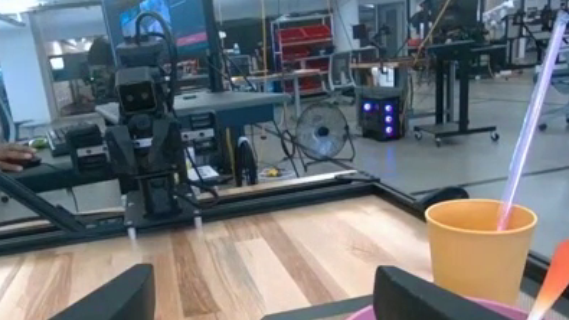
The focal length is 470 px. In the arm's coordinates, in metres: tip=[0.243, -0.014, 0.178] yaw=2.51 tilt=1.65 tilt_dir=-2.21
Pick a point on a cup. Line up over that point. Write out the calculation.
Cup: pixel (477, 252)
Spot straight below the gripper: below the picture
Error right in the picture: about 0.177 m
Error up in the picture: about 0.240 m
Picture right, in the arm's axes = (cos(yaw), sin(yaw)) = (cos(2.51), sin(2.51)) = (-0.807, 0.590)
Picture up, in the arm's axes = (-sin(yaw), cos(yaw)) = (-0.590, -0.807)
Move = error right * picture right + error up * picture up = 0.177 * (-0.807, 0.590) + 0.240 * (-0.590, -0.807) = (-0.284, -0.089) m
New position = tip + move = (0.243, -0.014) + (-0.284, -0.089) = (-0.041, -0.103) m
Length of the move = sqrt((-0.284)^2 + (-0.089)^2) = 0.298 m
Lined up to begin with (within 0.02 m)? 0.298 >= 0.02, so no
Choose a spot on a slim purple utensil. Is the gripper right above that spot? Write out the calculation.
Slim purple utensil: pixel (529, 124)
Spot straight below the gripper: below the picture
Error right in the picture: about 0.246 m
Error up in the picture: about 0.294 m
Picture right, in the arm's axes = (cos(yaw), sin(yaw)) = (cos(2.51), sin(2.51)) = (-0.807, 0.590)
Picture up, in the arm's axes = (-sin(yaw), cos(yaw)) = (-0.590, -0.807)
Move = error right * picture right + error up * picture up = 0.246 * (-0.807, 0.590) + 0.294 * (-0.590, -0.807) = (-0.372, -0.092) m
New position = tip + move = (0.243, -0.014) + (-0.372, -0.092) = (-0.129, -0.106) m
Length of the move = sqrt((-0.372)^2 + (-0.092)^2) = 0.383 m
Lined up (within 0.02 m)? 0.383 >= 0.02, so no
